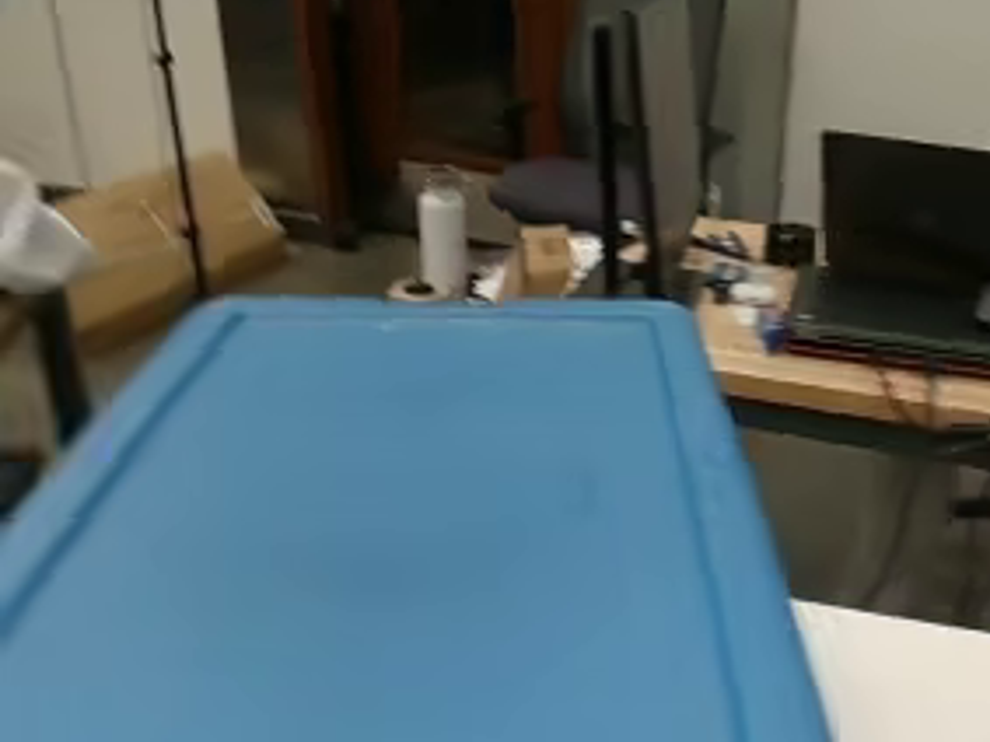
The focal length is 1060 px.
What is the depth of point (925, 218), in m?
1.32
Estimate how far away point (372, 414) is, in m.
0.50
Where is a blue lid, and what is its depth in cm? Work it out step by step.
Pixel: (355, 523)
Edges: (19, 521), (760, 521)
Size in the image = 760 - 19 = 741 px
Physical size ~ 28.3 cm
Depth = focal length * physical size / size in the image = 1060 * 28.3 / 741 = 40.5 cm
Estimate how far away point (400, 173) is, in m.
3.71
